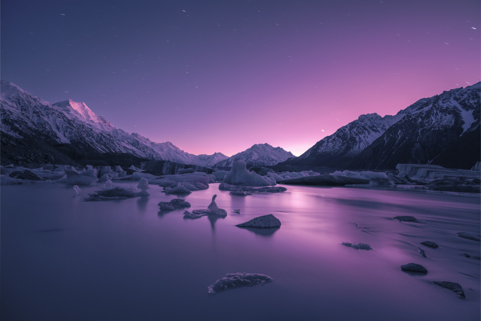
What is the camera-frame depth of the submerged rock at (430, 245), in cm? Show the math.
Opposite edges: (420, 242), (438, 247)
Physical size across the view ≈ 28.5 cm
Size in pixels = √((438 - 420)² + (247 - 242)²) = 19 px
Focal length ≈ 210 px
Distance from the camera = focal length × physical size / size in pixels = 210 × 28.5 / 19 = 315.0 cm
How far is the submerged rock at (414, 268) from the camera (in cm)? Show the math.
Opposite edges: (400, 266), (426, 269)
Physical size across the view ≈ 28.7 cm
Size in pixels = √((426 - 400)² + (269 - 266)²) = 26 px
Distance from the camera = focal length × physical size / size in pixels = 210 × 28.7 / 26 = 231.8 cm
